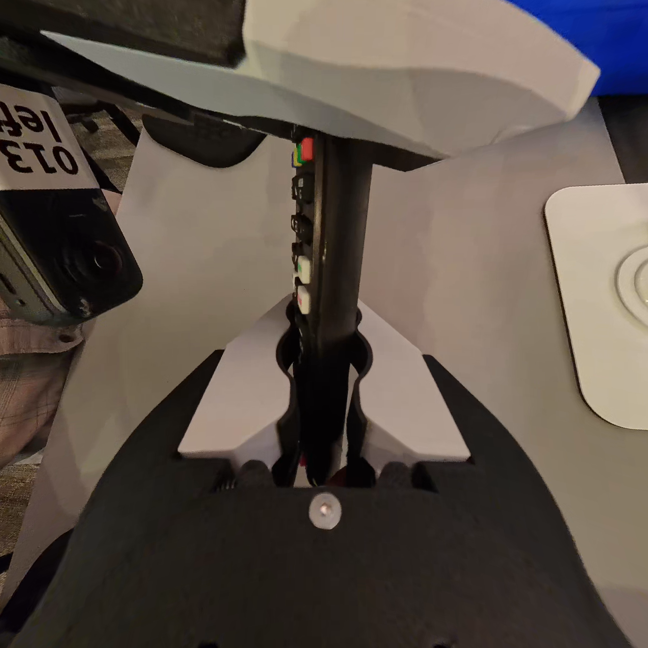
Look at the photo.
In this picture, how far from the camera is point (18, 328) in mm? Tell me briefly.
About 248 millimeters from the camera.
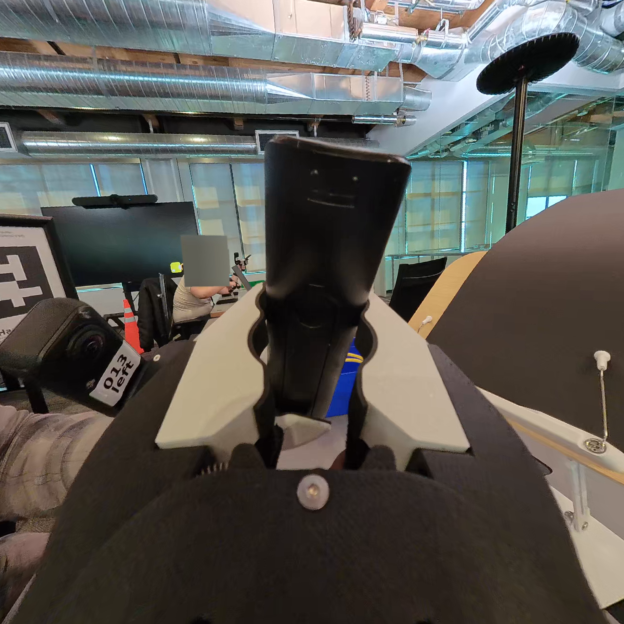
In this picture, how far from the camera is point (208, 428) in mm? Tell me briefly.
About 64 millimeters from the camera.
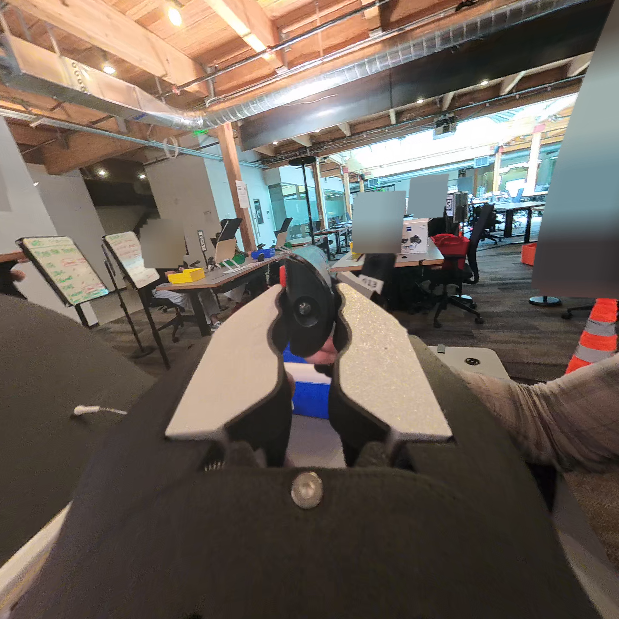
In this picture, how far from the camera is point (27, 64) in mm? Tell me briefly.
About 2190 millimeters from the camera.
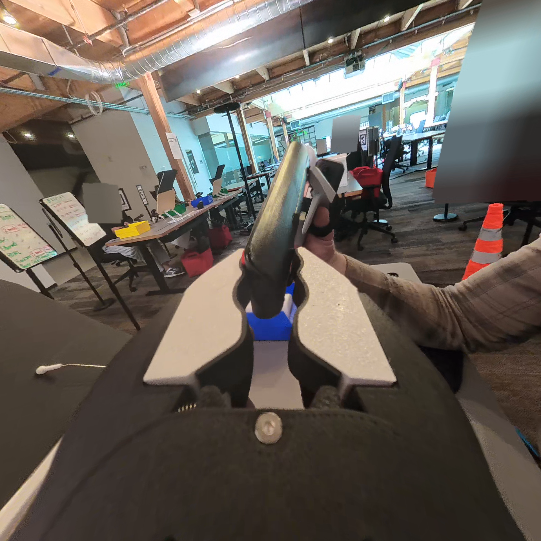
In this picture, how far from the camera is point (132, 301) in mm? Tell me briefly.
About 2739 millimeters from the camera.
